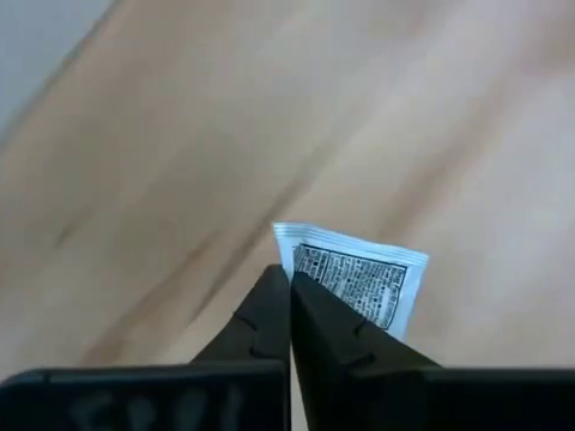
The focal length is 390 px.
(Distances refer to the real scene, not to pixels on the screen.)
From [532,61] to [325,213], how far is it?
0.327ft

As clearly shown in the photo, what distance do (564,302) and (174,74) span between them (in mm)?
175

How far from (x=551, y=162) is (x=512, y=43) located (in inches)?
1.90

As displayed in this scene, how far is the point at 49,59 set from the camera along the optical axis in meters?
0.126

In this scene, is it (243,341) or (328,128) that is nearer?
(243,341)

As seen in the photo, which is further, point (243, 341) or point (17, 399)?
point (243, 341)

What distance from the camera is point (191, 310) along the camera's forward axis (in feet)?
0.454

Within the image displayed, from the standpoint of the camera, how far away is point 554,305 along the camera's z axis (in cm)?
16.1

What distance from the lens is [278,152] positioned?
0.464 feet

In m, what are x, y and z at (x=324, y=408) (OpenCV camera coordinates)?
(0.007, 0.036, 0.072)

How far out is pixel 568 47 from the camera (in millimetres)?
158

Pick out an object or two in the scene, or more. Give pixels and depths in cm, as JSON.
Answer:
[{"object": "printed packet", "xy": [361, 274], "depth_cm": 12.3}]

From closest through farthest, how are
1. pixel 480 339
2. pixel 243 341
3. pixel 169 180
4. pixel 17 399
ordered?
1. pixel 17 399
2. pixel 243 341
3. pixel 169 180
4. pixel 480 339

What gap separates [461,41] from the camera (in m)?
0.151

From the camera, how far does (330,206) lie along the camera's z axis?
0.145m

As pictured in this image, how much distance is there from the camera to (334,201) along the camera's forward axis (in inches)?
5.72

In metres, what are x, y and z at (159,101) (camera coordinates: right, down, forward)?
(-0.045, -0.040, 0.134)

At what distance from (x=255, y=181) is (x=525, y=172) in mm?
105
